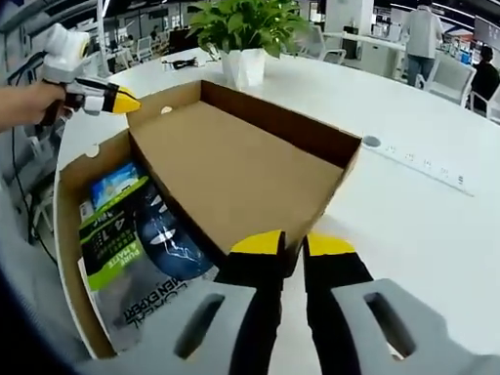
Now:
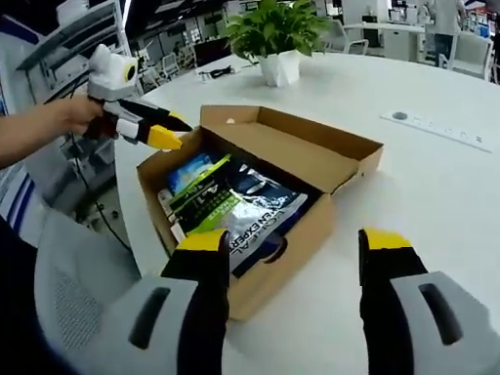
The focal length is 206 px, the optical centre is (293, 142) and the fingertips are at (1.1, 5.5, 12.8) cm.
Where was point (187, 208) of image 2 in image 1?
[90, 242]
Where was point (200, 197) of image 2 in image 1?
[104, 231]
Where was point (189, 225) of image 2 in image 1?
[91, 265]
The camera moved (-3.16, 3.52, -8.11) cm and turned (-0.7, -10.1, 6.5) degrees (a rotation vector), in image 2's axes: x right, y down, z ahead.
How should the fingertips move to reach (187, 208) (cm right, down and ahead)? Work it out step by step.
Same point in image 1: (90, 242)
Lens distortion: too large to triangulate
Depth ≈ 22.5 cm
Right of the camera ≈ -13.3 cm
Down from the camera ≈ 8.3 cm
Offset = (right, down, depth) - fingertips = (-13.3, 8.3, 22.5) - (1.1, 5.5, 12.8) = (-14.4, 2.8, 9.7) cm
Between the fingers? no
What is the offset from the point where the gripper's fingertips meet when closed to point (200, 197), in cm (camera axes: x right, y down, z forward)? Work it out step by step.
Same point in image 1: (104, 231)
Lens distortion: too large to triangulate
Depth ≈ 23.5 cm
Right of the camera ≈ -11.7 cm
Down from the camera ≈ 7.0 cm
Offset = (right, down, depth) - fingertips = (-11.7, 7.0, 23.5) - (1.1, 5.5, 12.8) = (-12.8, 1.5, 10.7) cm
Between the fingers? no
